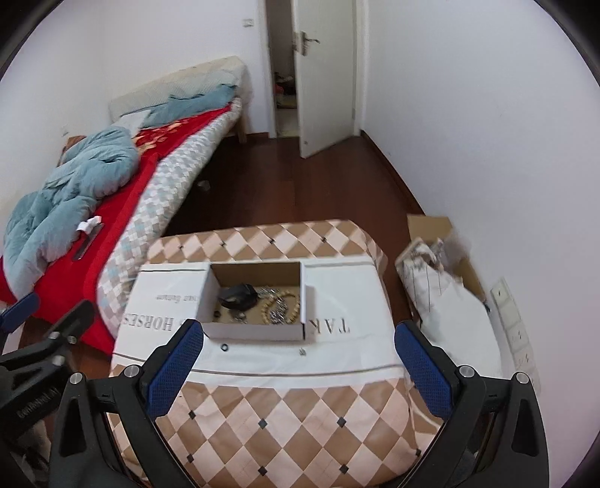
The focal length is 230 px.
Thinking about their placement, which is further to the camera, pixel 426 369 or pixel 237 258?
pixel 237 258

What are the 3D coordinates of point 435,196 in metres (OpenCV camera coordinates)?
(0.725, -0.307, 1.045)

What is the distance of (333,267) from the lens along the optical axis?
0.49 meters

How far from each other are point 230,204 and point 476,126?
1.43 metres

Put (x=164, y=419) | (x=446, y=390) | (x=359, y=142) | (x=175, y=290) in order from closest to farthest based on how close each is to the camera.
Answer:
(x=446, y=390), (x=164, y=419), (x=175, y=290), (x=359, y=142)

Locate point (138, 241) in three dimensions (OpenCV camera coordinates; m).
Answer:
(-0.486, -0.041, 0.579)

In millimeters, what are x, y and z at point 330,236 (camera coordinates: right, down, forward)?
(78, -44, 553)

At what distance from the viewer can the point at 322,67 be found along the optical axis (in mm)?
1364

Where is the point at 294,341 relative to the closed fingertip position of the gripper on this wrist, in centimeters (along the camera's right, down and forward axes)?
(-0.8, 11.5, 25.7)

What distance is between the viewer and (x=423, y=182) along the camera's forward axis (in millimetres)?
1155

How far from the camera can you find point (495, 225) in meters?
0.62

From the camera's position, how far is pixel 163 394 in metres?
0.06

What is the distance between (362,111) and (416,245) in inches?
72.33

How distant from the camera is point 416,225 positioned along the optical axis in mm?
889

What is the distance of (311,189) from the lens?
1.50m

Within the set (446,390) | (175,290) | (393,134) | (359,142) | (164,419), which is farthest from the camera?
(359,142)

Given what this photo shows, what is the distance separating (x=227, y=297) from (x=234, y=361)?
0.11 m

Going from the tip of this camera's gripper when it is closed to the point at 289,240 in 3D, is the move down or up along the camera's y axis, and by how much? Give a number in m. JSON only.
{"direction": "up", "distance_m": 0.070}

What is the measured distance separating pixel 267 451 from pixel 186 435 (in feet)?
0.46

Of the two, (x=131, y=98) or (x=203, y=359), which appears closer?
(x=203, y=359)

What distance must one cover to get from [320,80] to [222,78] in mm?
900

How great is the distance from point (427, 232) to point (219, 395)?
0.94 meters

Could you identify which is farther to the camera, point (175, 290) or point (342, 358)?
point (175, 290)

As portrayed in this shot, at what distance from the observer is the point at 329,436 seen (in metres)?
0.27

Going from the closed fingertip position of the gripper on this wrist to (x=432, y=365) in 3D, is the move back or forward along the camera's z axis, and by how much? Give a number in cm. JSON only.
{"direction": "back", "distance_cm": 6.0}

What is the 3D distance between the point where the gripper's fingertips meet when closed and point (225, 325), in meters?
0.25

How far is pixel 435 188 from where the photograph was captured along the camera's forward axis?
102.9 cm
